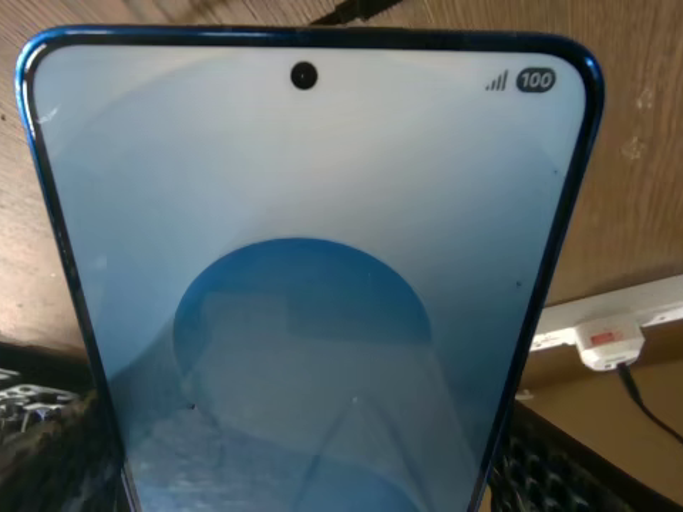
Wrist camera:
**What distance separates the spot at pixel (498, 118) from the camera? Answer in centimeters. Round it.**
6 centimeters

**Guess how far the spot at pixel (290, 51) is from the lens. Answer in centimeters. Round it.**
6 centimeters

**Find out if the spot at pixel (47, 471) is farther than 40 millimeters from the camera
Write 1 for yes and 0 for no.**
1

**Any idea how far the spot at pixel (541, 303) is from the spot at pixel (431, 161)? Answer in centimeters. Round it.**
3 centimeters

